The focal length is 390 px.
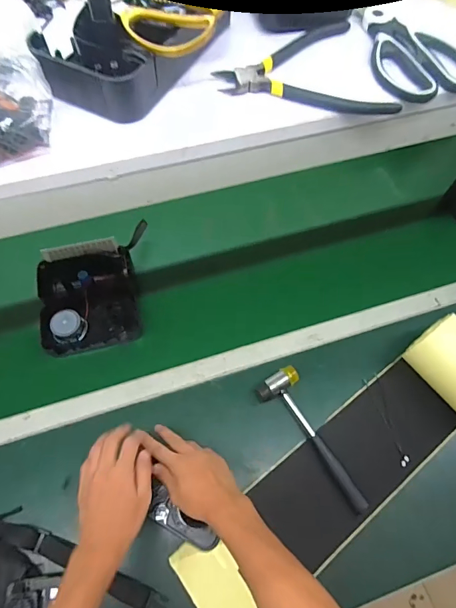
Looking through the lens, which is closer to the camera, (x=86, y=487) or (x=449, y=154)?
(x=86, y=487)

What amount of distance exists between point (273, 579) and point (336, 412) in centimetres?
33.1

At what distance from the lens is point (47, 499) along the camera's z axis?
62.7 centimetres

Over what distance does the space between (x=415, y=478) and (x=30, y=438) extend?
0.65m

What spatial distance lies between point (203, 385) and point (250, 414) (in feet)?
0.33

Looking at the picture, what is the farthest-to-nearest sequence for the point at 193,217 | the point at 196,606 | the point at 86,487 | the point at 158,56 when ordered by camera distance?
1. the point at 193,217
2. the point at 196,606
3. the point at 86,487
4. the point at 158,56

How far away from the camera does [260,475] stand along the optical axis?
0.65m

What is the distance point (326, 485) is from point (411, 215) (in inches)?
24.59

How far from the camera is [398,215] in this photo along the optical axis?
91.5 centimetres

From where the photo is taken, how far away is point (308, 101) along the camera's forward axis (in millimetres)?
325

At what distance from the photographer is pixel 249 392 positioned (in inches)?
28.31

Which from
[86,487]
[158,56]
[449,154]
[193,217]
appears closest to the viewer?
[158,56]

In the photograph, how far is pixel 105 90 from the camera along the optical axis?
287 millimetres

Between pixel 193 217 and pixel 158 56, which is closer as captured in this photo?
pixel 158 56

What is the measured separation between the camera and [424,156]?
119.5 centimetres

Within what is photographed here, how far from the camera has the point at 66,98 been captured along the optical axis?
1.003 feet

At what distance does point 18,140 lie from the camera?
0.918ft

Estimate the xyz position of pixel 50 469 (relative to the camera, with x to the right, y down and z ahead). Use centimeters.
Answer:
(-28.9, 27.0, 64.1)

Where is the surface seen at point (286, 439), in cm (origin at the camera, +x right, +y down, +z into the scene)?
(10.0, 23.3, 67.6)

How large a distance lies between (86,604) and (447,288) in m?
0.82

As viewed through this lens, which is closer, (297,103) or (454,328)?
(297,103)

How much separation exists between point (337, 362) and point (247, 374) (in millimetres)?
171

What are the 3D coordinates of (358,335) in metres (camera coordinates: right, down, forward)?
(0.253, 0.061, 0.762)
